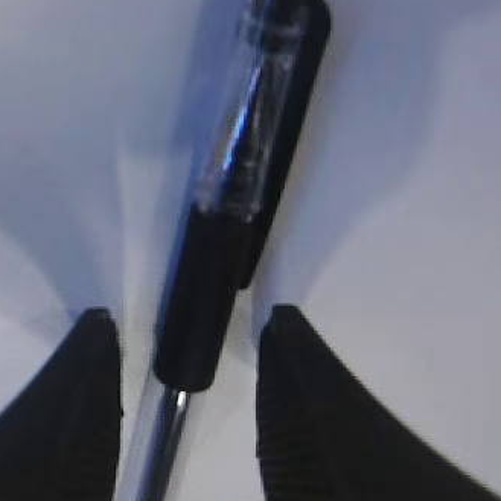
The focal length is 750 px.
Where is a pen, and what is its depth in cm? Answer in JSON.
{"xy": [284, 26], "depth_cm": 10.3}
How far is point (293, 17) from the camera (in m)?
0.103
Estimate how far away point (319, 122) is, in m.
0.115
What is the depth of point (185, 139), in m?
0.114
